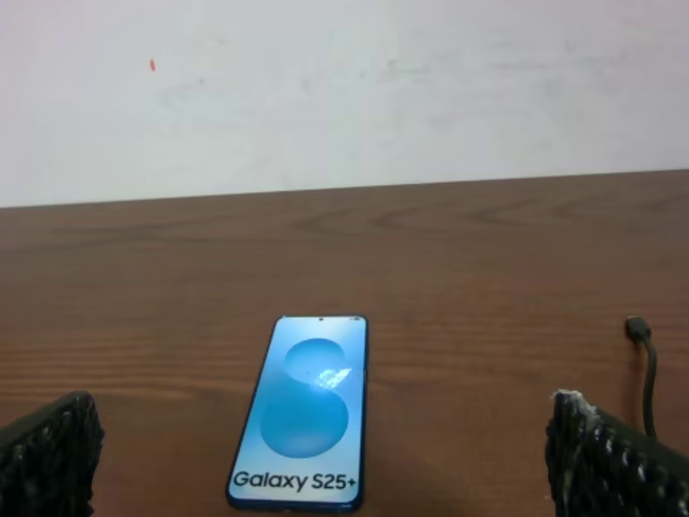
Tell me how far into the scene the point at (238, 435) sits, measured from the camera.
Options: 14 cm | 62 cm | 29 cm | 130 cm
29 cm
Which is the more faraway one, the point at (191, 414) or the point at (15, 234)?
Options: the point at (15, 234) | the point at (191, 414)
the point at (15, 234)
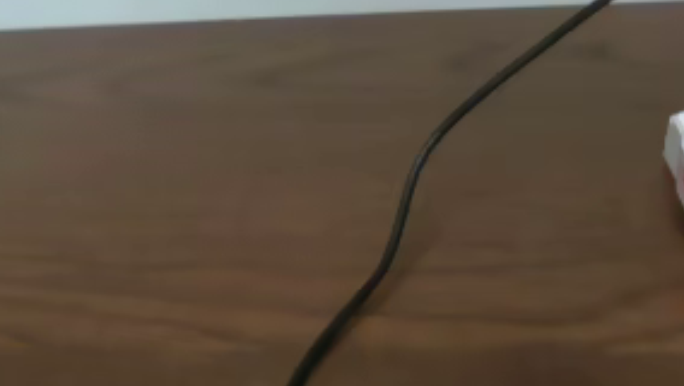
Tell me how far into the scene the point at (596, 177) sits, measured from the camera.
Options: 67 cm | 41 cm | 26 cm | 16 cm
41 cm
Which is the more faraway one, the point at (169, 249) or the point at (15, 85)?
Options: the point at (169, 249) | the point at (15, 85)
the point at (15, 85)
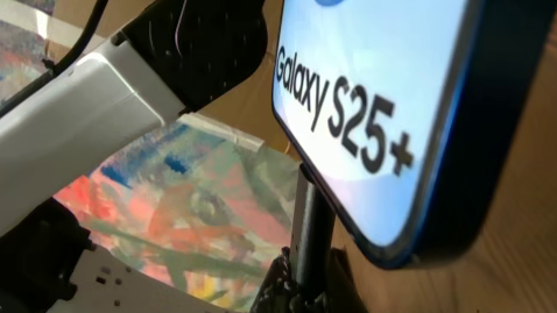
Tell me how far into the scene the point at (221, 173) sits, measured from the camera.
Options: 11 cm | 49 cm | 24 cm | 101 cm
101 cm
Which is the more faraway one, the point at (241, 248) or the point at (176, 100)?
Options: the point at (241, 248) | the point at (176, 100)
the point at (241, 248)
